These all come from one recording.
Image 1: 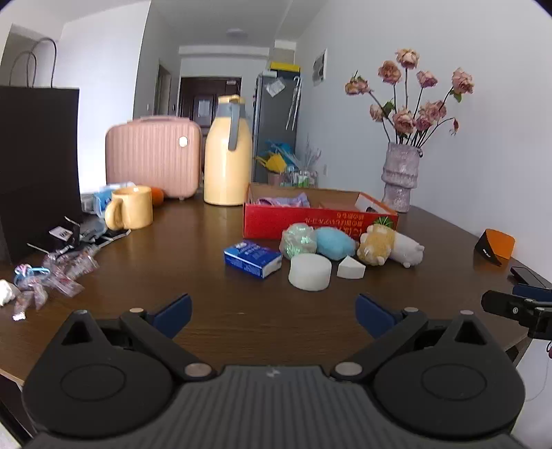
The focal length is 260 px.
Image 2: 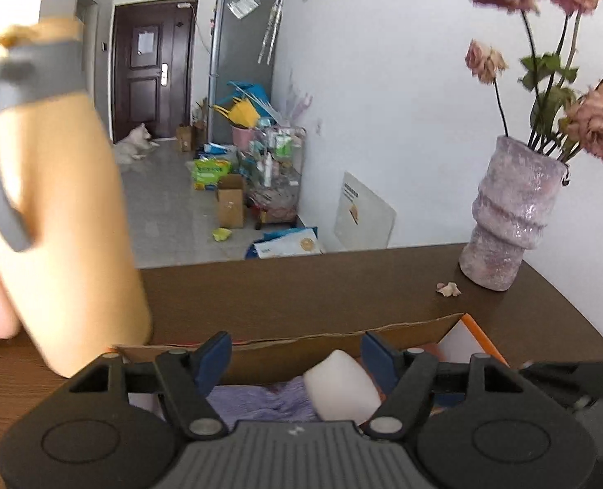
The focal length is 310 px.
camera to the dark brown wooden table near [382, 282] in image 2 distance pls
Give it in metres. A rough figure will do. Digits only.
0.42

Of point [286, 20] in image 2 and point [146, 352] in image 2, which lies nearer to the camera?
point [146, 352] in image 2

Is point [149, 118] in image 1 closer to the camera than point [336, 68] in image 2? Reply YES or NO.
YES

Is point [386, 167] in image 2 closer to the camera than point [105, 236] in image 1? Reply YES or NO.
NO

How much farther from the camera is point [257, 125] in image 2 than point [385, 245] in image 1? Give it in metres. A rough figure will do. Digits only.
1.63

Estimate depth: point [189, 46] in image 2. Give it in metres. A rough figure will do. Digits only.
3.31

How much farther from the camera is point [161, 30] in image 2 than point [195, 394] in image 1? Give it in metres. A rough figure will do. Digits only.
3.02

